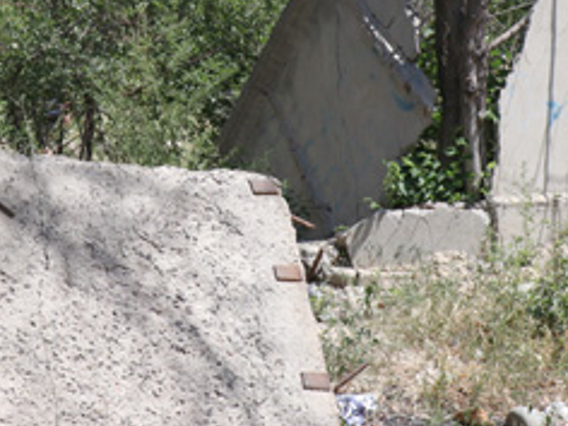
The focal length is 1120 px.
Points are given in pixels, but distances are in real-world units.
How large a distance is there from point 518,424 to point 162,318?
155cm

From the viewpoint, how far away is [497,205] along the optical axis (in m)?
8.48

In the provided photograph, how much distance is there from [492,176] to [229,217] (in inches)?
186

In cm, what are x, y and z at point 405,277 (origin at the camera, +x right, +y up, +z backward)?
(73, -39, -700)

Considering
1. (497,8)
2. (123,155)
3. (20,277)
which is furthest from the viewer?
(497,8)

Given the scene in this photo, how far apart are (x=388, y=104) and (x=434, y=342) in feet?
11.4

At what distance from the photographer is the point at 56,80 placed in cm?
992

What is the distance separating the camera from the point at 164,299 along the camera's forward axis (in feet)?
12.5

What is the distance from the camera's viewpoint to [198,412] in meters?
3.69

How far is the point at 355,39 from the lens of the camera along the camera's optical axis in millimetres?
8862

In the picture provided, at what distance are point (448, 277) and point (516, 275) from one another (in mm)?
798

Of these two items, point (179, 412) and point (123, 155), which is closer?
point (179, 412)

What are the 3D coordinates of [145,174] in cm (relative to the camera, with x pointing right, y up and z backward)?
(-50, 14, -404)

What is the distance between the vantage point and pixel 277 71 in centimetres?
970

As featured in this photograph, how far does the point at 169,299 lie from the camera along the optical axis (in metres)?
3.83

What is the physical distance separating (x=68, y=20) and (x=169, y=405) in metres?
6.96

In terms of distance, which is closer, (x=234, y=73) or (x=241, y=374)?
(x=241, y=374)

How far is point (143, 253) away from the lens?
12.7 ft

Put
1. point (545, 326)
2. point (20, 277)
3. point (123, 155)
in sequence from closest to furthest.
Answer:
point (20, 277) < point (545, 326) < point (123, 155)

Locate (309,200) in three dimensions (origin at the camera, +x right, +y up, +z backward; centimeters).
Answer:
(20, 10, -945)

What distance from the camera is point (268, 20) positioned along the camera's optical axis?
11108 mm

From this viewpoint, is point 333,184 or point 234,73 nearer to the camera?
point 333,184

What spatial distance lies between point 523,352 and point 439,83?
424 centimetres
